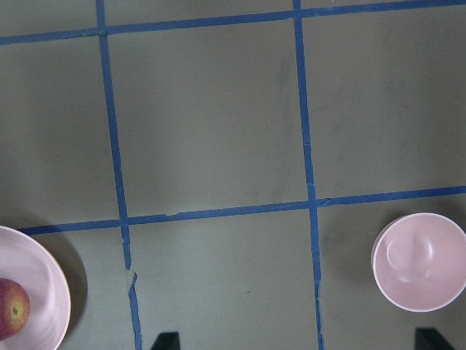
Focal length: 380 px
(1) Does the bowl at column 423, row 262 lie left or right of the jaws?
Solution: Right.
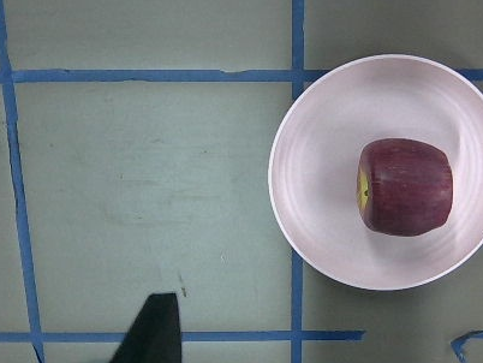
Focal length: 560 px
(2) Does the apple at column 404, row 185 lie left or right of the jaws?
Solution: Right.
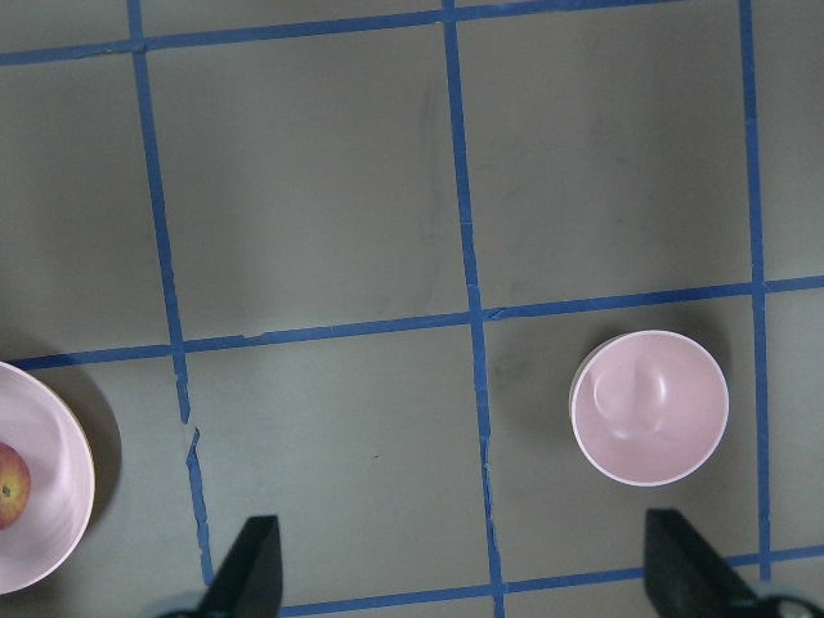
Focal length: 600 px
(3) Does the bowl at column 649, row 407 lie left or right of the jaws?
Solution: Right.
